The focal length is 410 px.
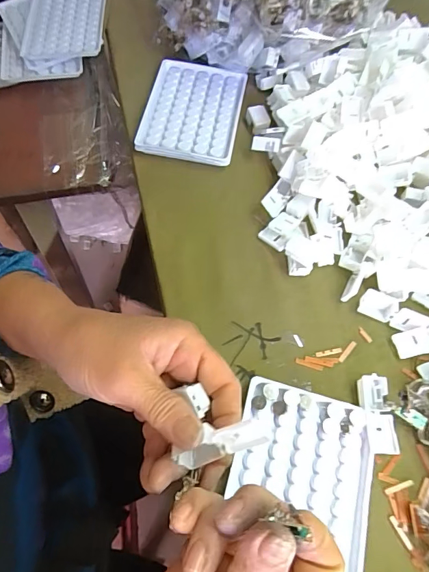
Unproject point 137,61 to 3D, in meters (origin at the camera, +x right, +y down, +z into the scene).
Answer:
(-0.089, -0.255, 0.467)

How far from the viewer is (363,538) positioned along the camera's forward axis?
28.3 centimetres

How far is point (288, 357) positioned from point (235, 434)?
128 mm

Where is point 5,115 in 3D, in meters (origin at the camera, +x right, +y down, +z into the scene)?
(-0.251, -0.204, 0.473)

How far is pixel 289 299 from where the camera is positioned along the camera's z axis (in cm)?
35.5

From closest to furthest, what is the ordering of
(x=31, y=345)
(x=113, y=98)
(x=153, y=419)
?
(x=153, y=419)
(x=31, y=345)
(x=113, y=98)

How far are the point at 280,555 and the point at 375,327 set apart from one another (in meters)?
0.223

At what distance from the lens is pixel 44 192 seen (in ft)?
1.416

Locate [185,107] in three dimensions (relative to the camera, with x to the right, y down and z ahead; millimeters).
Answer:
(-31, -183, 426)

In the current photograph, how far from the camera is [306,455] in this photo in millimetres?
300

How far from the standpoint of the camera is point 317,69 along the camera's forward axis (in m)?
0.424

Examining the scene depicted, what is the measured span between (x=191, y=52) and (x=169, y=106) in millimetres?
81

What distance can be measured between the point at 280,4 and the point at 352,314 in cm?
27.9

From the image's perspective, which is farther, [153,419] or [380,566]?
[380,566]

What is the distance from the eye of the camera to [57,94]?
487 mm

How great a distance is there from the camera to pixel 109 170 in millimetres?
446

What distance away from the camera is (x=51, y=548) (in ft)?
1.058

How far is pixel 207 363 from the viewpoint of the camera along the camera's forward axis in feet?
0.784

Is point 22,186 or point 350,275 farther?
point 22,186

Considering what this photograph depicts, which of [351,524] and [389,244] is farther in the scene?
[389,244]

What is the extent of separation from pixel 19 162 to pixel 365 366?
1.335ft

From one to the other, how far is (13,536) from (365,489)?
238 mm

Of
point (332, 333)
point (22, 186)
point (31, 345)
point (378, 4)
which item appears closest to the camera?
point (31, 345)
